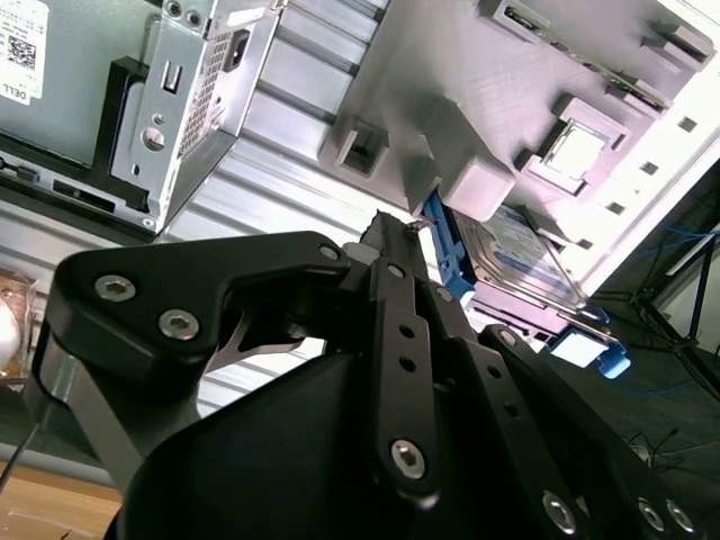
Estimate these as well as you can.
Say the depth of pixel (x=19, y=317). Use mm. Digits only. 434
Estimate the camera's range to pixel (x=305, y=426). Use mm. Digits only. 70
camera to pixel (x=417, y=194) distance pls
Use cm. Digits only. 33.9
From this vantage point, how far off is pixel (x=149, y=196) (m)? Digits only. 0.192
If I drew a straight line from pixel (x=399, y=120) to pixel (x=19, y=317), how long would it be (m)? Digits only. 0.411
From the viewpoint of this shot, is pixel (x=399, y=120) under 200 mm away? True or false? False.
